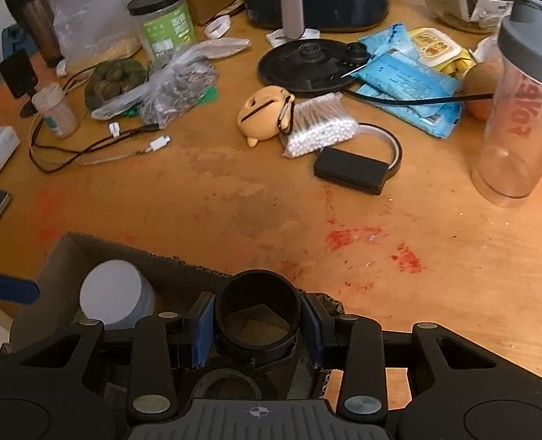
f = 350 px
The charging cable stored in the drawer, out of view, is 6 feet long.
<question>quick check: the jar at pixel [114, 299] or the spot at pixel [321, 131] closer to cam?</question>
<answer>jar</answer>
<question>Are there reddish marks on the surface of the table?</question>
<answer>Yes, there are.</answer>
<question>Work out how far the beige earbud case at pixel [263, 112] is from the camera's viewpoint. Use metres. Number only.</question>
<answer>0.363</answer>
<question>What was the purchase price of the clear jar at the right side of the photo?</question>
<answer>The price of the jar cannot be determined from the photo.</answer>
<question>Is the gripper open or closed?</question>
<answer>The gripper is partly open, with its fingers on either side of a black ring-shaped object.</answer>
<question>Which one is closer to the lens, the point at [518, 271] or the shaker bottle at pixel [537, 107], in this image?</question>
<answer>shaker bottle at pixel [537, 107]</answer>
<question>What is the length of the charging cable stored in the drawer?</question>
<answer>6 feet</answer>
